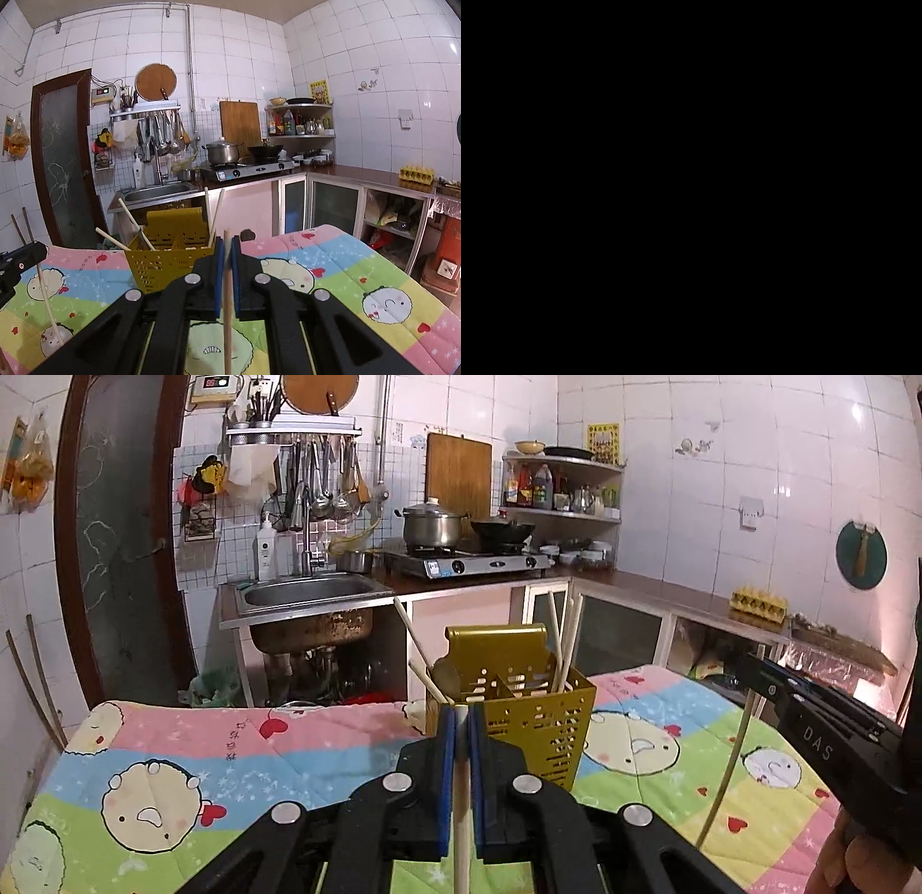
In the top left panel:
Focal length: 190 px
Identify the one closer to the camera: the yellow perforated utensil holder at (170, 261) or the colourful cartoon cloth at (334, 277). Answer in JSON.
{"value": "yellow perforated utensil holder"}
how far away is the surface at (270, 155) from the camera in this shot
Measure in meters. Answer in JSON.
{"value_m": 1.57}
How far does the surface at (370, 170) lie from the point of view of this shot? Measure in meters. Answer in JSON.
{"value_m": 1.43}
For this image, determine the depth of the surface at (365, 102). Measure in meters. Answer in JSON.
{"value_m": 1.37}
